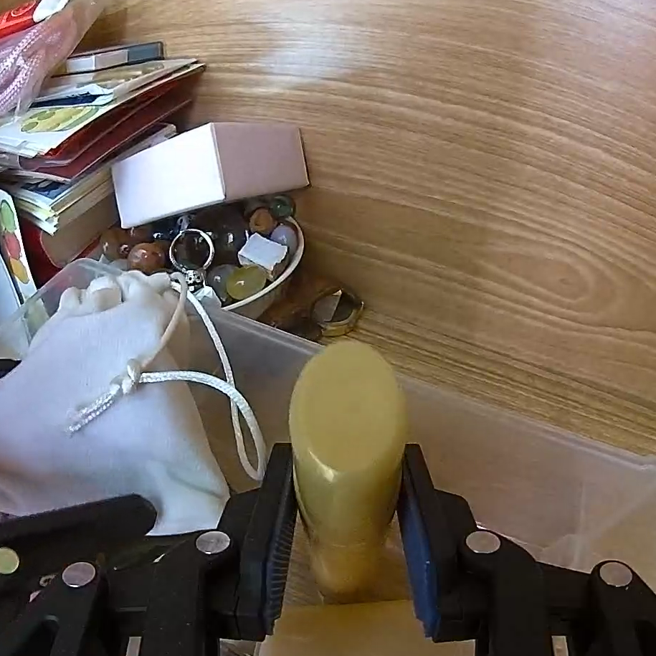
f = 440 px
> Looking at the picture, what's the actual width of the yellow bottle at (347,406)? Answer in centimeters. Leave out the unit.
2.1
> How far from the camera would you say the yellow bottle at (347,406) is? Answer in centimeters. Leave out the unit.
9.0
